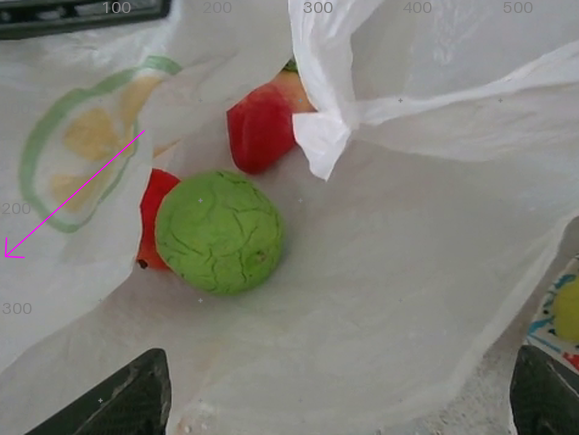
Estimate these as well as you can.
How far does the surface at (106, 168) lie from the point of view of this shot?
175mm
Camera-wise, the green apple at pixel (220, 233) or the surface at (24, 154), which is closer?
the surface at (24, 154)
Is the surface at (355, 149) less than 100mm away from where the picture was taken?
no
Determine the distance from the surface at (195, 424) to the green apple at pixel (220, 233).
113mm
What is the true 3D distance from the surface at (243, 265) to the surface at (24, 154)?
128mm
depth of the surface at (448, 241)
259mm
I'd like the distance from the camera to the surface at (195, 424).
276mm
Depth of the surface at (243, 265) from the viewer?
259mm
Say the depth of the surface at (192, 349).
298mm
